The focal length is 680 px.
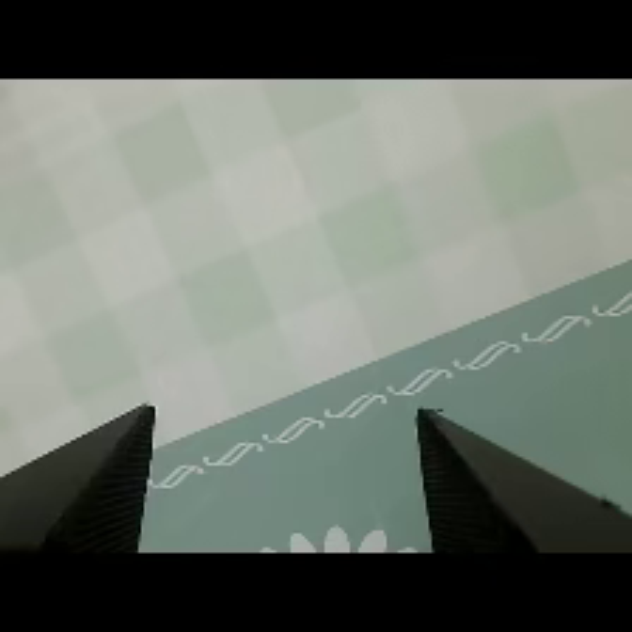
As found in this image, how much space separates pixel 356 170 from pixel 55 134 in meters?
0.148

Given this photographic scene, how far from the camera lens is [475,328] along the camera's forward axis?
32.7 centimetres

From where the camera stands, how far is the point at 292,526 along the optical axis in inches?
14.04

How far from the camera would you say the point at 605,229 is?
1.020ft

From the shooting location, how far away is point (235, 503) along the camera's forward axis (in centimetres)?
35.8

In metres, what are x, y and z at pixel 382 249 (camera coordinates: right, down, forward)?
(0.042, -0.037, 0.323)

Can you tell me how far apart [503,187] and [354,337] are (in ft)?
0.323

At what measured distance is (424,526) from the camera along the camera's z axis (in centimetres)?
34.9

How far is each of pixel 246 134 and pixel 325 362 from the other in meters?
0.117

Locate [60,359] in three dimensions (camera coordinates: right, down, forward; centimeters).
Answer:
(-12.1, 1.7, 35.2)

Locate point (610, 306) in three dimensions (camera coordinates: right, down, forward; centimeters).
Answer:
(14.8, -1.0, 31.8)

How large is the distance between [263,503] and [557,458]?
150 millimetres

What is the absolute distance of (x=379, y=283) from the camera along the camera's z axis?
32.6 centimetres

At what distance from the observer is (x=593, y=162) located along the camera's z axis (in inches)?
12.02

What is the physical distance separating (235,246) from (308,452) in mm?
111

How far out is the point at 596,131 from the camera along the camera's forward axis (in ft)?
0.993

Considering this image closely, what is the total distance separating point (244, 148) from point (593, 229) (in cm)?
16.7

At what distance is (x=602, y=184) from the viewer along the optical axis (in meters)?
0.307
